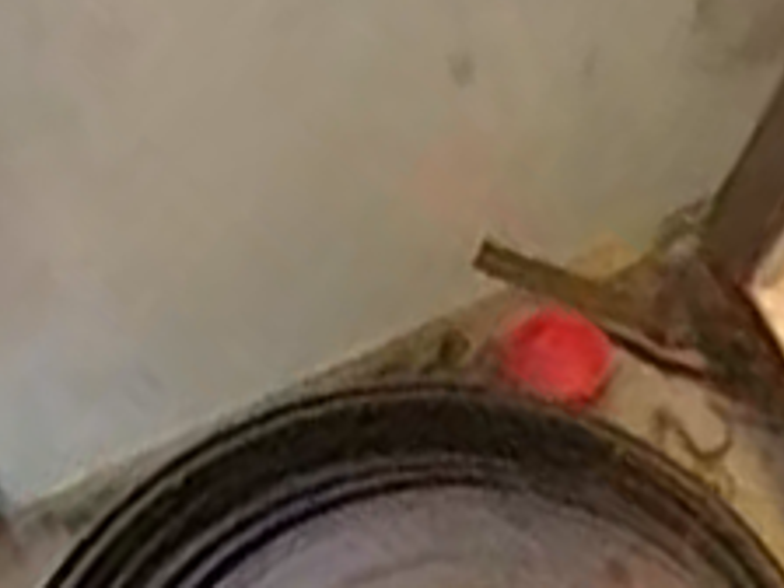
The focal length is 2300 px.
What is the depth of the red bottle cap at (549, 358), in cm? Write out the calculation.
Endpoints: (501, 339), (612, 375)
Real size ≈ 3.4 cm
Apparent size = √((612 - 501)² + (375 - 339)²) = 117 px
Distance = focal length × real size / apparent size = 2300 × 3.4 / 117 = 66.8 cm
